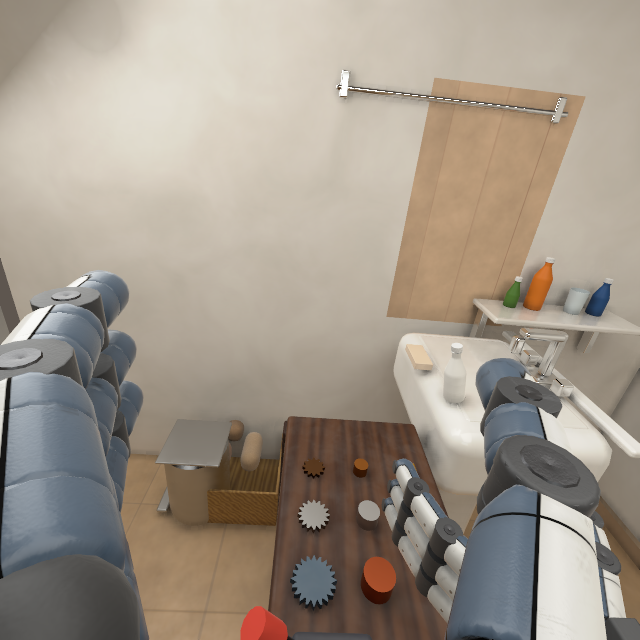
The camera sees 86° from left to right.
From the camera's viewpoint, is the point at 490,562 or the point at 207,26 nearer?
the point at 490,562

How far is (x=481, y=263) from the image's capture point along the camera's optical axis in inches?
56.92

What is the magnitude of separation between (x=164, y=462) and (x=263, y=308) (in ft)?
2.467

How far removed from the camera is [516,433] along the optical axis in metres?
0.096

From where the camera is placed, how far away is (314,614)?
0.601 metres

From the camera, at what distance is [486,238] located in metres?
1.400

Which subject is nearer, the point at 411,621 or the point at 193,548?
the point at 411,621

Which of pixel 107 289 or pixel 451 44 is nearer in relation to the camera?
pixel 107 289

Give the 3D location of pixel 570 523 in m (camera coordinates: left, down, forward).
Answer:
(-0.051, 0.041, 0.069)

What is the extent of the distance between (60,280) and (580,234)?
217.2cm

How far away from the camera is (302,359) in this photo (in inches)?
64.50

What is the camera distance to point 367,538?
73.1cm

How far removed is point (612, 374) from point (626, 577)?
90.9cm

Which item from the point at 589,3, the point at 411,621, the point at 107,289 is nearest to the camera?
the point at 107,289

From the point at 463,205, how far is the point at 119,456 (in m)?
1.469

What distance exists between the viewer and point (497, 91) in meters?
1.180

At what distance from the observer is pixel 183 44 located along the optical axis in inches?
43.73

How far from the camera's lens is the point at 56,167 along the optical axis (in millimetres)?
1261

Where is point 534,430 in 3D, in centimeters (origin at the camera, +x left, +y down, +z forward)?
(-5.9, 3.1, 9.5)

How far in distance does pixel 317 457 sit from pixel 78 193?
51.34 inches

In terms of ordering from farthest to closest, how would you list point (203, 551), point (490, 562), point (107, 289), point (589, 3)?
point (203, 551) → point (589, 3) → point (107, 289) → point (490, 562)

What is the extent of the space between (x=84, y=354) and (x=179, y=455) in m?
1.566

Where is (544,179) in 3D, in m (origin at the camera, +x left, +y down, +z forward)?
(-0.857, -0.536, 1.306)
